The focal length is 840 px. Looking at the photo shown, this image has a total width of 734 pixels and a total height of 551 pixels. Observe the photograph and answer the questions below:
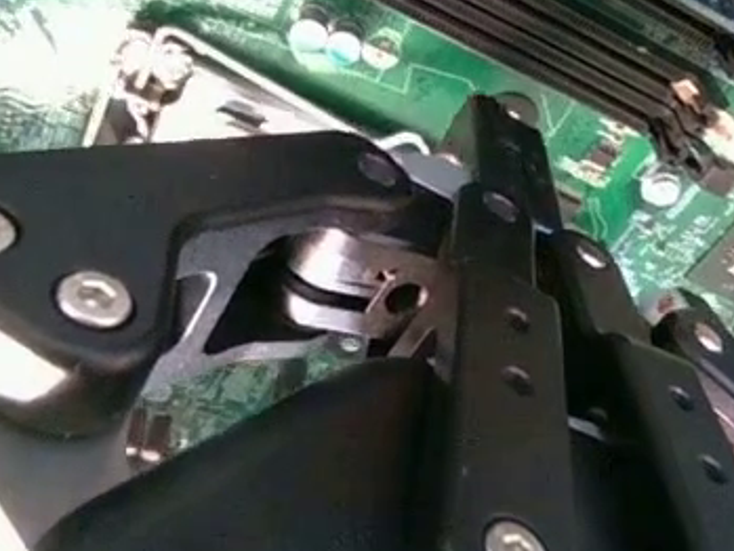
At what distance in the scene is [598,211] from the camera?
0.183m

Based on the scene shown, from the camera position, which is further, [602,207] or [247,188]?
[602,207]

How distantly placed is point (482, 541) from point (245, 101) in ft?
0.378

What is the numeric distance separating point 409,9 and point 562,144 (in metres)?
0.046

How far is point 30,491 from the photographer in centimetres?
7.3

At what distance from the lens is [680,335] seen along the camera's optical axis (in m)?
0.117

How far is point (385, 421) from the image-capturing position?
0.084 meters

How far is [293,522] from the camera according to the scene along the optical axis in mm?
70

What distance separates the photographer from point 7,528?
7.0 centimetres

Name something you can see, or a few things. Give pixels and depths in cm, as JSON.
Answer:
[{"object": "socket", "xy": [209, 66], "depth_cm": 15.9}]

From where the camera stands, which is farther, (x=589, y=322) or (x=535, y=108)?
(x=535, y=108)

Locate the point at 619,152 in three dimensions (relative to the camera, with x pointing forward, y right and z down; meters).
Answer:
(0.172, 0.054, -0.026)

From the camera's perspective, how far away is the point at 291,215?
10.2cm

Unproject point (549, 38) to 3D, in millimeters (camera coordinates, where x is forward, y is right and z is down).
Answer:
(150, 34, -44)

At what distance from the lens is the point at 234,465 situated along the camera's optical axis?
72 millimetres

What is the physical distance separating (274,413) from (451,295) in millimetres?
28
